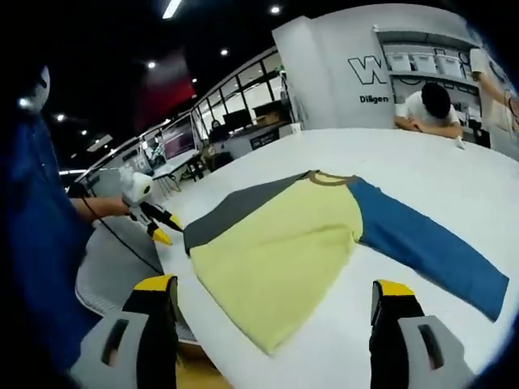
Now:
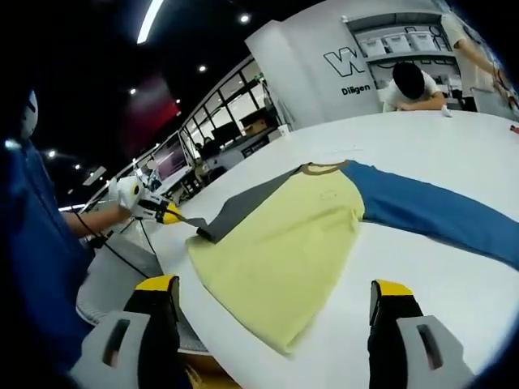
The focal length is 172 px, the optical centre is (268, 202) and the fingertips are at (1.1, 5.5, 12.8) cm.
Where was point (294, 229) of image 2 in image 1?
[292, 238]
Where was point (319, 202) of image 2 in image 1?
[319, 215]
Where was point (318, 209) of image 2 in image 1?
[317, 222]
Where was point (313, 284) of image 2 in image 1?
[302, 295]
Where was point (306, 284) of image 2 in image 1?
[296, 294]
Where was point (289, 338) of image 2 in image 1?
[274, 341]
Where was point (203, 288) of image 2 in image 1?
[197, 279]
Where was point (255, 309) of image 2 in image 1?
[246, 309]
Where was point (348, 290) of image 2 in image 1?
[337, 303]
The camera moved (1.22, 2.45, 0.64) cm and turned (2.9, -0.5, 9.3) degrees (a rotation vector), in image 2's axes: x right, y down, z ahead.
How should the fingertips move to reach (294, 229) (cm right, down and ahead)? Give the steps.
Same point in image 1: (292, 238)
Lens distortion: small
Without the rotation = (292, 238) rotated by (-2.9, 0.5, -9.3) degrees = (300, 243)
Parallax in y = 243 − 229 = 14 px
Pixels from centre = 243 − 202 = 41 px
Depth = (focal length × move down − pixels from centre × move ahead) ÷ parallax = (172 × 2.45 − 41 × 0.64) ÷ 14 = (421.4 − 26.24) ÷ 14 = 395.16 ÷ 14 = 28.2 cm
Right of the camera ≈ 4.3 cm
Down from the camera ≈ 4.6 cm
Offset = (right, down, depth) − fingertips = (4.3, 4.6, 28.2) − (1.1, 5.5, 12.8) = (3.2, -0.9, 15.4) cm
Between the fingers? no
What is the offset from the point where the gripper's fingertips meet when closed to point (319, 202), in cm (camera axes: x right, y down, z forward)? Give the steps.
Same point in image 1: (319, 215)
Lens distortion: small
Without the rotation = (319, 215) rotated by (-2.9, 0.5, -9.3) degrees = (323, 215)
Parallax in y = 215 − 202 = 13 px
Pixels from centre = 215 − 202 = 13 px
Depth = (focal length × move down − pixels from centre × move ahead) ÷ parallax = (172 × 2.45 − 13 × 0.64) ÷ 13 = (421.4 − 8.32) ÷ 13 = 413.08 ÷ 13 = 31.8 cm
Right of the camera ≈ 9.6 cm
Down from the camera ≈ -0.1 cm
Offset = (right, down, depth) − fingertips = (9.6, -0.1, 31.8) − (1.1, 5.5, 12.8) = (8.5, -5.6, 19.0) cm
Between the fingers? no
